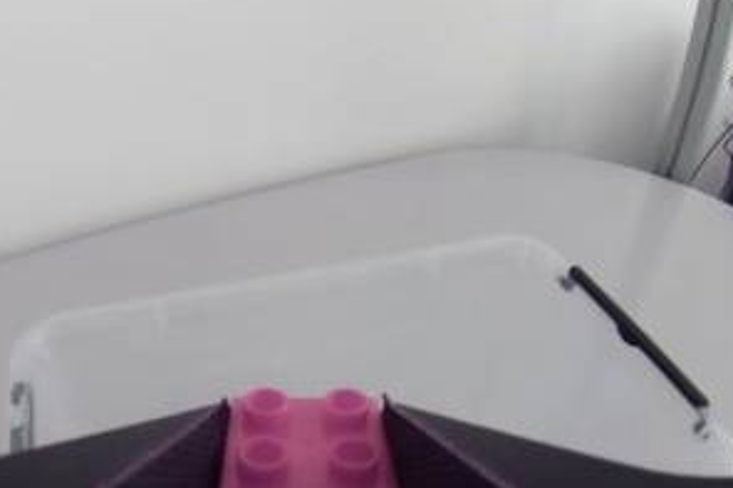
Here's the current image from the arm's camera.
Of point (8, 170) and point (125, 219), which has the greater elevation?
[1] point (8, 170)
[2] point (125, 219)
1
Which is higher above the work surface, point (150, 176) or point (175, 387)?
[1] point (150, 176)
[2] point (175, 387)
2
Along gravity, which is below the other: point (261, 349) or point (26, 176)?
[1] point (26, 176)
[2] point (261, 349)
1
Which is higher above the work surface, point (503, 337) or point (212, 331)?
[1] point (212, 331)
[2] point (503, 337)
1
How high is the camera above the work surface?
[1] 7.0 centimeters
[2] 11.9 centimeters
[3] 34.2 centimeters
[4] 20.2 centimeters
3
